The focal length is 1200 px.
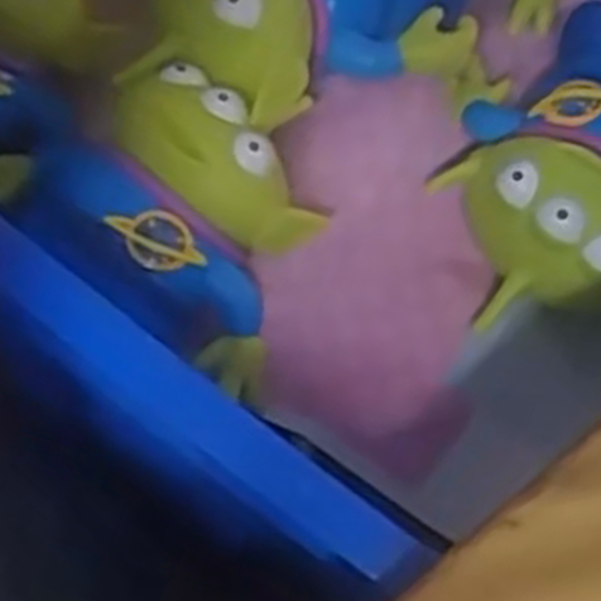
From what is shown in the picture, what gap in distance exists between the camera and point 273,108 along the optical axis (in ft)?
1.698

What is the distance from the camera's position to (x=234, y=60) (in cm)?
51.4

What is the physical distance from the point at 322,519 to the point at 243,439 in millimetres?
35

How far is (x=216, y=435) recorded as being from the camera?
362 mm

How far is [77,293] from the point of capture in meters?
0.383

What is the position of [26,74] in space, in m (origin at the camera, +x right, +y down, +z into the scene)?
(-0.119, -0.098, 0.539)

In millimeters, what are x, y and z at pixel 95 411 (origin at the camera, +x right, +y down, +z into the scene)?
(-66, 36, 387)

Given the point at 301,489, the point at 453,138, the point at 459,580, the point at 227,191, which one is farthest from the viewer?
the point at 453,138

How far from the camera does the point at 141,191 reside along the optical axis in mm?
496

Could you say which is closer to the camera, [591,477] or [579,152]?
[591,477]

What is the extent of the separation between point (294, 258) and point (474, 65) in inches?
5.33

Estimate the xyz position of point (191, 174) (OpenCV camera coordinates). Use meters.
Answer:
(-0.044, -0.050, 0.496)

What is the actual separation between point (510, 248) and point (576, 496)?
203 millimetres

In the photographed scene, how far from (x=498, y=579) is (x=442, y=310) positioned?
23.0 centimetres

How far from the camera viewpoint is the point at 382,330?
0.531 meters

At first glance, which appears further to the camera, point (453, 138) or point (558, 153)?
point (453, 138)

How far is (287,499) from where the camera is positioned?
0.354 m

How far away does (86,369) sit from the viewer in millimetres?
377

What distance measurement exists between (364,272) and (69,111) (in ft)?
0.486

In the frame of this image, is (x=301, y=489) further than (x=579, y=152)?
No

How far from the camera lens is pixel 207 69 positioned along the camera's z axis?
20.44 inches

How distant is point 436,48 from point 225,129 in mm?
111

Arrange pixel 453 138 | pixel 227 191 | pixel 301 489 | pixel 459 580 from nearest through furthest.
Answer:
pixel 459 580
pixel 301 489
pixel 227 191
pixel 453 138
